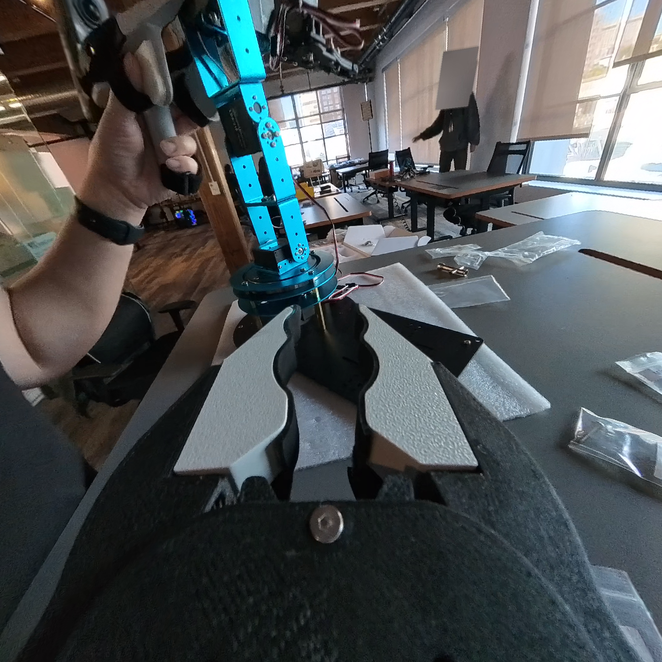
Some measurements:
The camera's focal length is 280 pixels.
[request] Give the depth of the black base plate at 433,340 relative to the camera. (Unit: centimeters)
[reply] approx. 28.0 centimeters
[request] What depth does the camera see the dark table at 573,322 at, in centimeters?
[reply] approx. 28.1 centimeters
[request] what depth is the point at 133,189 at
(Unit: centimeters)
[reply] approx. 28.9 centimeters
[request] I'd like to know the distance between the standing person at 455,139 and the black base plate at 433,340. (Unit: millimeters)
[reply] approx. 4510 millimeters
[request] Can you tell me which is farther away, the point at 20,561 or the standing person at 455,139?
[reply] the standing person at 455,139
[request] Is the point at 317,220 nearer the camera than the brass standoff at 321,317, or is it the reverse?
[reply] the brass standoff at 321,317
